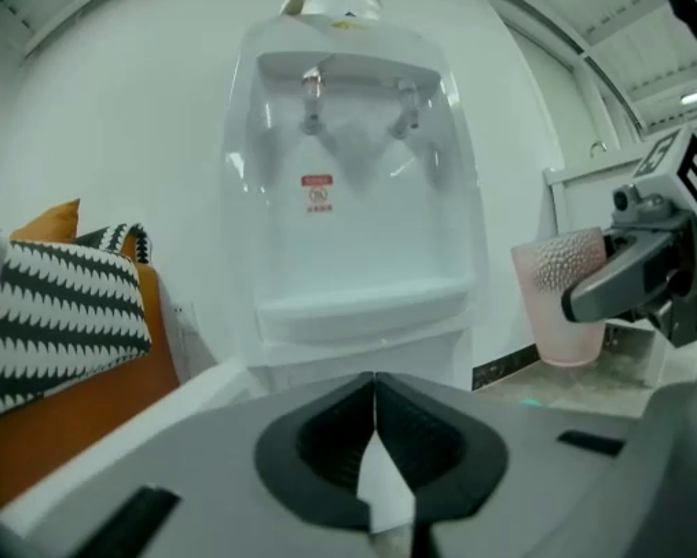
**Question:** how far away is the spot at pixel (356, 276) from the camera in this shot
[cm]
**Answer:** 21.9 centimeters

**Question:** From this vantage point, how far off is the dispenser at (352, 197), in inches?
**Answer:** 8.5 inches

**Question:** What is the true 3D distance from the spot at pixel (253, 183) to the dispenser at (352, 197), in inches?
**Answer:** 4.1 inches

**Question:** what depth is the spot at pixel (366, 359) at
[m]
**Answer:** 0.246 meters

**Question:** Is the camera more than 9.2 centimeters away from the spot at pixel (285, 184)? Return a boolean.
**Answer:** true

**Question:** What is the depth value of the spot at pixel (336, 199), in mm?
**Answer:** 214 millimeters

